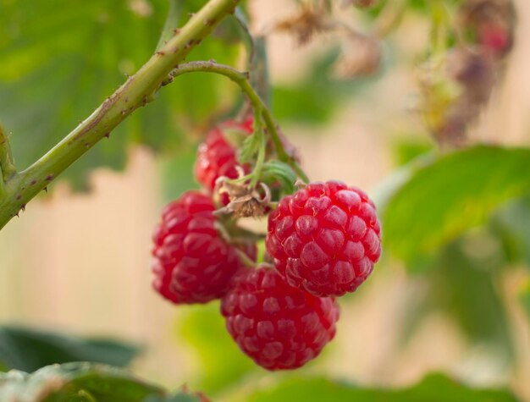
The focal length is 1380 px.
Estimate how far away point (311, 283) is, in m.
0.213
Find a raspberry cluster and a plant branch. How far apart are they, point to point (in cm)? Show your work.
Raspberry cluster: pixel (293, 243), depth ≈ 21.3 cm
Plant branch: pixel (251, 99), depth ≈ 21.8 cm
Difference across the image ≈ 2.3 cm
Depth difference = 21.8 − 21.3 = 0.5 cm
Total distance = √(difference across the image² + depth difference²) = √(2.3² + 0.5²) = 2.4 cm
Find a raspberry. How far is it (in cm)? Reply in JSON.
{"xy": [277, 319], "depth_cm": 22.8}
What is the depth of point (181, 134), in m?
0.339
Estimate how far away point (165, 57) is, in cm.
20.1
